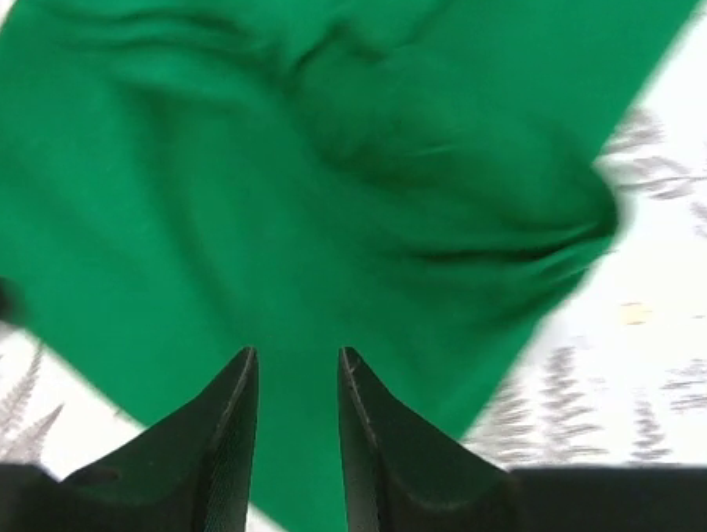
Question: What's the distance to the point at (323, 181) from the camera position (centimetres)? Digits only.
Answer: 23.6

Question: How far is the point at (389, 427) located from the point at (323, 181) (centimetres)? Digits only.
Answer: 15.4

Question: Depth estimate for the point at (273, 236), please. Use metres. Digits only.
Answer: 0.240

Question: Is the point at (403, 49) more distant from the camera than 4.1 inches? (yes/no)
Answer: yes

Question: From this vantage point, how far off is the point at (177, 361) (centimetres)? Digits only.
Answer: 24.8

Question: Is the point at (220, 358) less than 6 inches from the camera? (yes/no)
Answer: no

